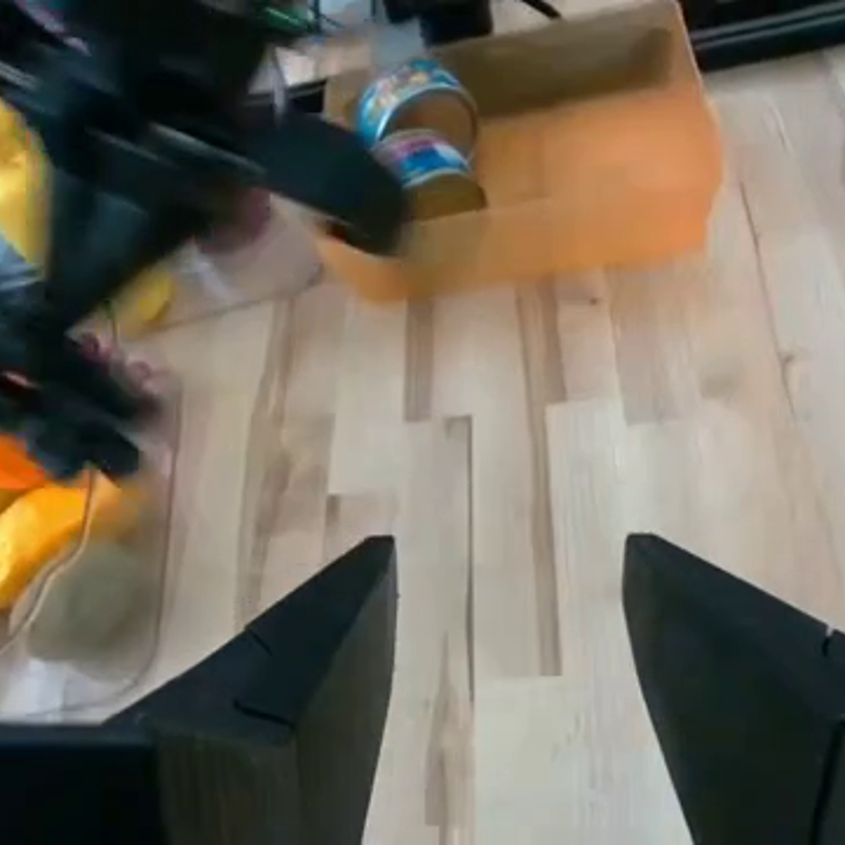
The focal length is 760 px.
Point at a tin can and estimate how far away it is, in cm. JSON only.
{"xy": [416, 97], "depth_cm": 50.7}
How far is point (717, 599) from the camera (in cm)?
8.3
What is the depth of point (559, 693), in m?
0.358
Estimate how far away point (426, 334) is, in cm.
49.5
